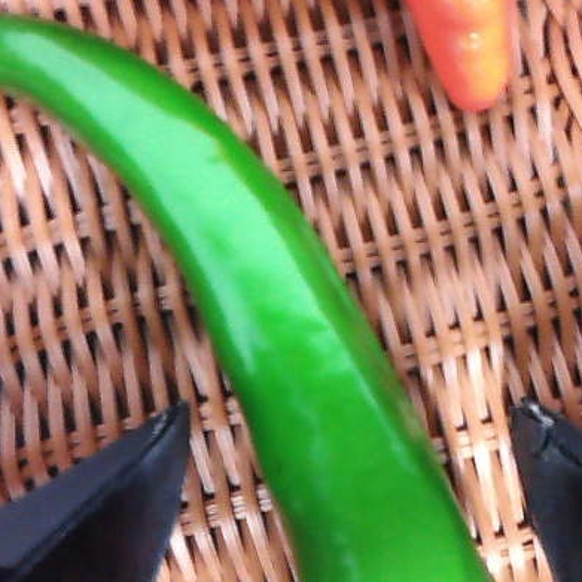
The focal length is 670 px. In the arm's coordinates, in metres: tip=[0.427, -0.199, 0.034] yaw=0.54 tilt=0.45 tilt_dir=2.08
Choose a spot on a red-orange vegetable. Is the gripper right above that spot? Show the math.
Red-orange vegetable: pixel (462, 3)
Going straight down, the gripper lands at: (353, 423)
Offset right in the picture ≈ 0.020 m
Offset up in the picture ≈ 0.079 m
Picture right, in the arm's axes = (cos(yaw), sin(yaw)) = (cos(0.54), sin(0.54)) = (0.858, 0.514)
Picture up, in the arm's axes = (-sin(yaw), cos(yaw)) = (-0.514, 0.858)
Move = offset right × picture right + offset up × picture up = 0.020 × (0.858, 0.514) + 0.079 × (-0.514, 0.858) = (-0.023, 0.078) m
Goal = tip + move = (0.427, -0.199) + (-0.023, 0.078) = (0.404, -0.121) m
Length of the move = √((-0.023)² + 0.078²) = 0.081 m
Lined up (within 0.02 m)? 0.081 ≥ 0.02, so no
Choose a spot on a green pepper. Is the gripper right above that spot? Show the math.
Green pepper: pixel (268, 316)
Going straight down, the gripper lands at: (353, 423)
Offset right in the picture ≈ -0.015 m
Offset up in the picture ≈ 0.020 m
Picture right, in the arm's axes = (cos(yaw), sin(yaw)) = (cos(0.54), sin(0.54)) = (0.858, 0.514)
Picture up, in the arm's axes = (-sin(yaw), cos(yaw)) = (-0.514, 0.858)
Move = offset right × picture right + offset up × picture up = -0.015 × (0.858, 0.514) + 0.020 × (-0.514, 0.858) = (-0.023, 0.009) m
Goal = tip + move = (0.427, -0.199) + (-0.023, 0.009) = (0.404, -0.190) m
Length of the move = √((-0.023)² + 0.009²) = 0.025 m
Lined up (within 0.02 m)? 0.025 ≥ 0.02, so no
